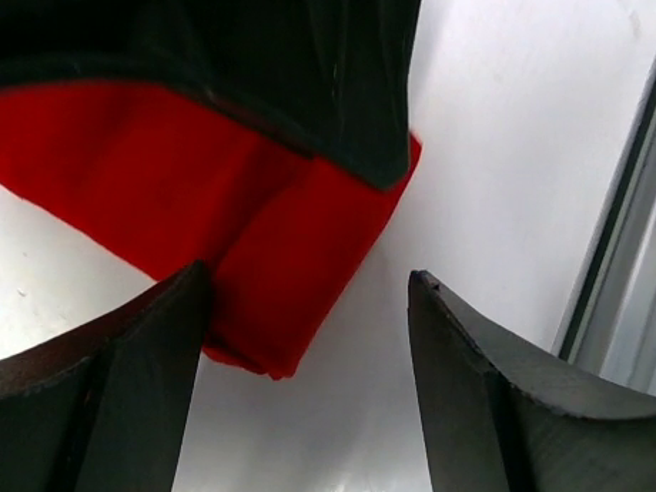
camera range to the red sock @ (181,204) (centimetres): 16.7
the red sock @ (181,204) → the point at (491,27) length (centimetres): 12.7
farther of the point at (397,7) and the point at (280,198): point at (280,198)
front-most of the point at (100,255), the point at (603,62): point at (100,255)
